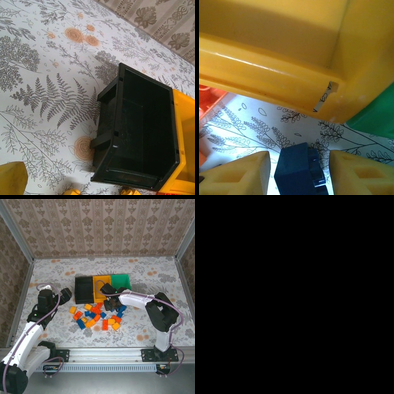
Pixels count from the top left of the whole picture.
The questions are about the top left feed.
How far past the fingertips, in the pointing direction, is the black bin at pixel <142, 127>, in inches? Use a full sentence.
For the fingertips to be even with the black bin at pixel <142, 127>, the arm must advance 8.9 inches.
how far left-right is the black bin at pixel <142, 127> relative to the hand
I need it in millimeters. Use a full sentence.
The horizontal offset in the image from the tool tip to the black bin at pixel <142, 127> is 67 millimeters right.
